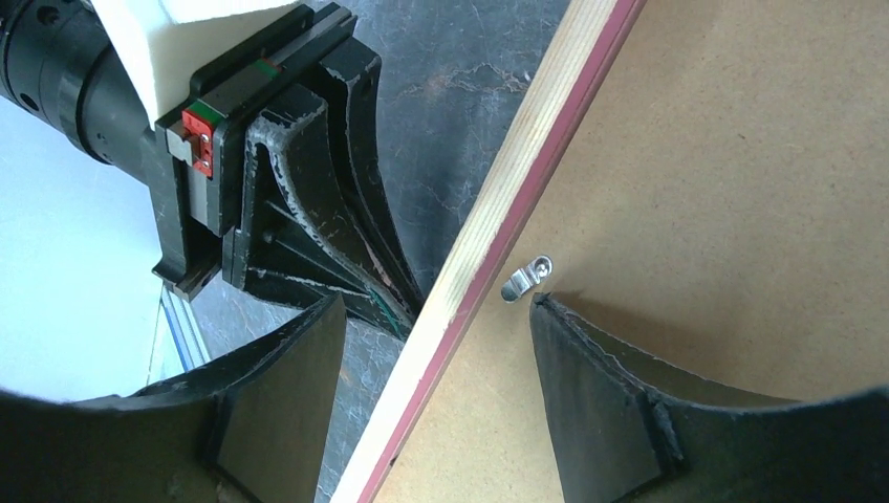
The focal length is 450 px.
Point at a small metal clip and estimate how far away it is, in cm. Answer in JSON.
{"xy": [528, 277], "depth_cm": 15.9}
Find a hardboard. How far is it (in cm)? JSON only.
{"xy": [708, 224], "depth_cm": 12.3}
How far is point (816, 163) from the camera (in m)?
0.106
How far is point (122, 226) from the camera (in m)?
0.507
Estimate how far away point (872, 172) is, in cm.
10.0
